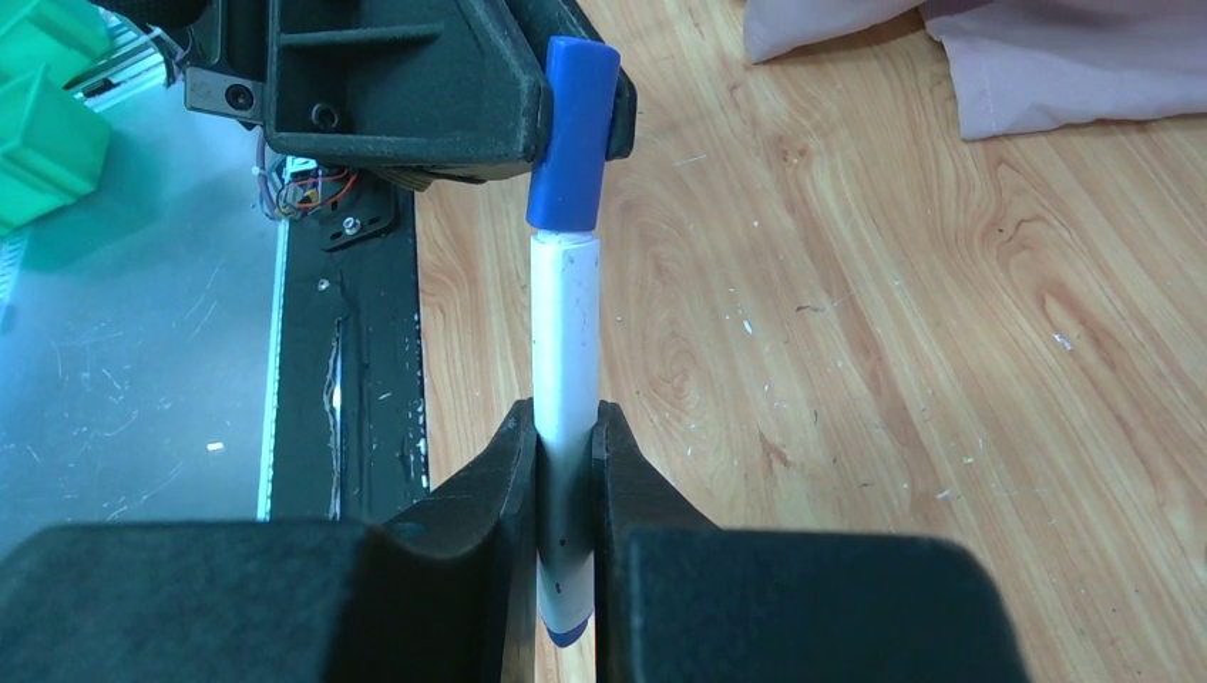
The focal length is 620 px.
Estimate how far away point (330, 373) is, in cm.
43.4
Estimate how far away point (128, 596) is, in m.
0.031
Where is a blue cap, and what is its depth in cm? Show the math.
Position in the image: (584, 63)
Edges: (561, 230), (586, 40)
Size in the image = √((586 − 561)² + (230 − 40)²) = 192 px
Physical size ≈ 3.0 cm
Depth = focal length × physical size ÷ size in the image = 620 × 3.0 ÷ 192 = 9.7 cm
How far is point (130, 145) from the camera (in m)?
0.661
